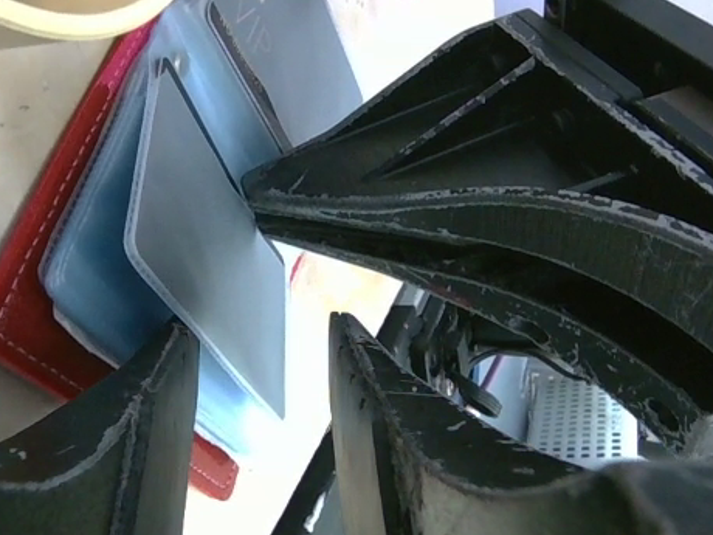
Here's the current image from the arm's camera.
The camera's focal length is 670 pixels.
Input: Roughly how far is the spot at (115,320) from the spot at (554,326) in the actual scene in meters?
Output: ~0.098 metres.
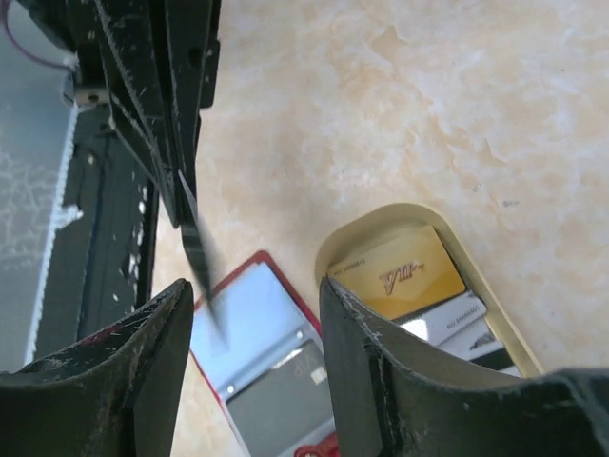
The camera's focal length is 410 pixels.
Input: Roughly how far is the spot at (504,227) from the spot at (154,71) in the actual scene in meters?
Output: ~0.260 metres.
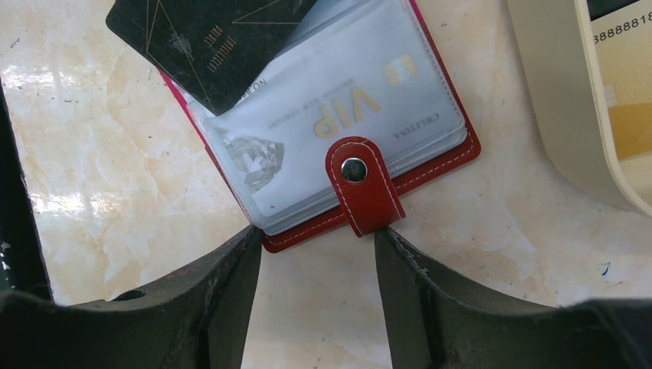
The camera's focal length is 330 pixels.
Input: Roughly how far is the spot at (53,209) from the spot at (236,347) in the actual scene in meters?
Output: ~0.127 metres.
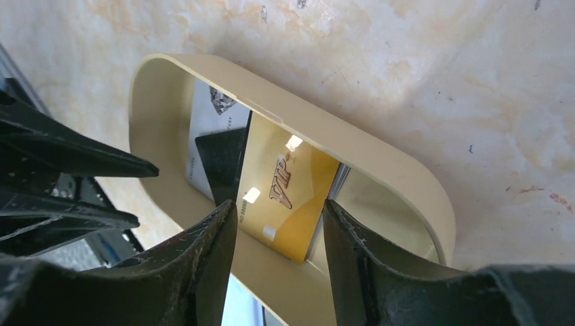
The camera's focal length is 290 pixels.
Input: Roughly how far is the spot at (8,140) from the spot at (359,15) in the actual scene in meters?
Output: ~0.191 metres.
